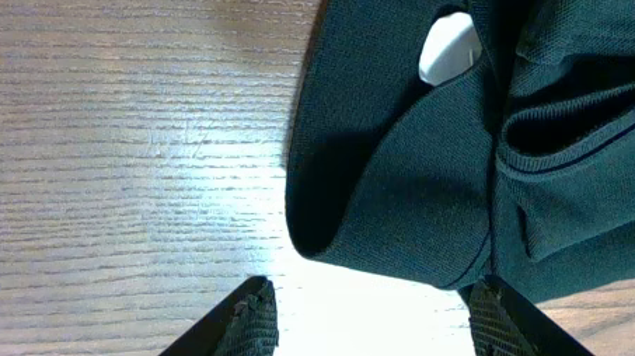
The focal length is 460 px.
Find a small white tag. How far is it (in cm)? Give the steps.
Location: (449, 48)
Endpoints: (420, 58), (478, 38)
Size in pixels = √((478 − 420)² + (58 − 38)²) = 61 px
Physical size ≈ 2.3 cm
Depth = focal length × physical size ÷ size in pixels = 460 × 2.3 ÷ 61 = 17.3 cm
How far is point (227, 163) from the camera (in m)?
0.173
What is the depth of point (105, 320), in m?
0.187
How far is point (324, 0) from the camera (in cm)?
15.9
